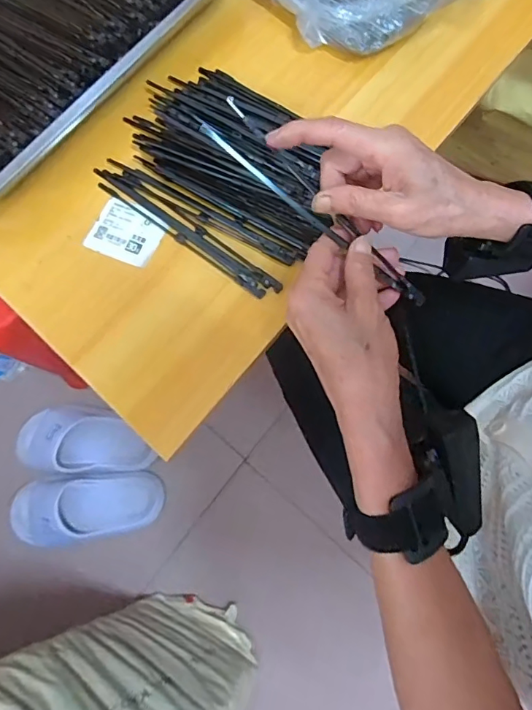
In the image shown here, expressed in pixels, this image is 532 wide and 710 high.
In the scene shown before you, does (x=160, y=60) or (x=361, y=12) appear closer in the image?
(x=361, y=12)

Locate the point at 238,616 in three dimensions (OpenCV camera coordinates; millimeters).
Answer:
(-23, 356, 850)

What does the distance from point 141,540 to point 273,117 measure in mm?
721

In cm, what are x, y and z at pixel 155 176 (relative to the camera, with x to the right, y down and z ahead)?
(-9.4, -16.3, 40.9)

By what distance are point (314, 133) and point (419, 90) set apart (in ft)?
0.746

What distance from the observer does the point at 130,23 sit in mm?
401

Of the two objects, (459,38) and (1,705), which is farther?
(1,705)

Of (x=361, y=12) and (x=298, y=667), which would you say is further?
(x=298, y=667)

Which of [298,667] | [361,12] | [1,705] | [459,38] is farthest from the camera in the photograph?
[298,667]

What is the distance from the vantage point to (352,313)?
0.277 m

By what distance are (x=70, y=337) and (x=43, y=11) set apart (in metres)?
0.315

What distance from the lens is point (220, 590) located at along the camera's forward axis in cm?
86.7

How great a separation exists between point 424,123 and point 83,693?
0.657 m

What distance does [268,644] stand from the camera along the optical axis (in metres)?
0.841

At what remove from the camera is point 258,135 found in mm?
384

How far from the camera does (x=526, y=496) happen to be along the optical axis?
0.341 meters

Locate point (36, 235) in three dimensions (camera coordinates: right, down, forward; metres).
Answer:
(-0.188, -0.111, 0.423)

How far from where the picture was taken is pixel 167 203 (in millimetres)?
408

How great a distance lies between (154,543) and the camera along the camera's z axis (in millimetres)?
895

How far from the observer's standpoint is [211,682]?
74.1 centimetres

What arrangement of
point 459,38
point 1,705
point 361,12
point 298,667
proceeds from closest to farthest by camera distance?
point 361,12 < point 459,38 < point 1,705 < point 298,667

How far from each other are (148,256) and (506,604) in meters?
0.369

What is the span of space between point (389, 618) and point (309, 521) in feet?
1.835
